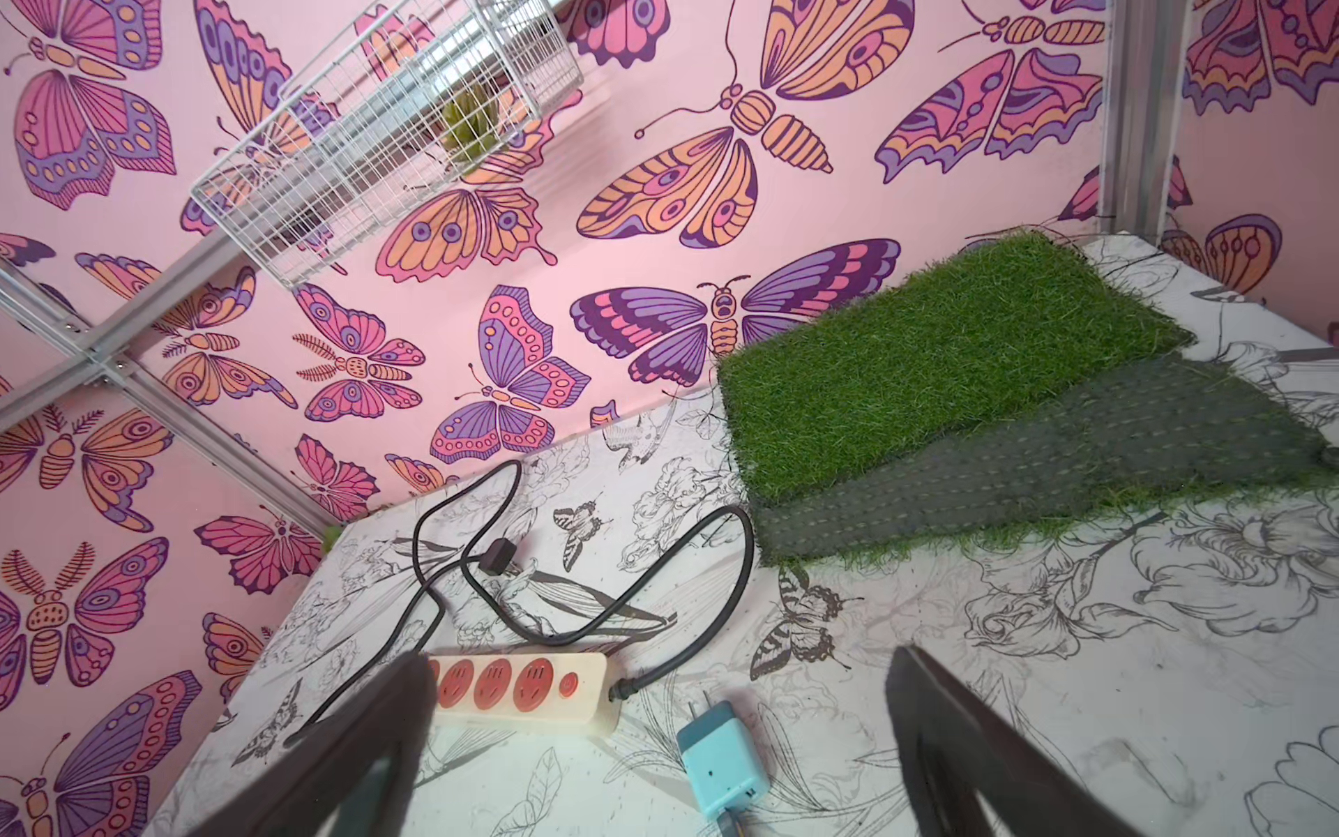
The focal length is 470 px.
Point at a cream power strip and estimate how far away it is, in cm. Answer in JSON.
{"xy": [522, 692], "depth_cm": 37.2}
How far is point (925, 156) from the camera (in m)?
0.458
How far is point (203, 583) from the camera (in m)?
0.697
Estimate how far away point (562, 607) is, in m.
0.455
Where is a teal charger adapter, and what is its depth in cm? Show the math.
Location: (720, 761)
Edges: (688, 777), (757, 750)
Apparent size = sqrt((757 - 688)**2 + (777 - 750)**2) = 74 px
Actual size ~ 4.4 cm
Distance = focal length * actual size / apparent size = 470 * 4.4 / 74 = 27.9 cm
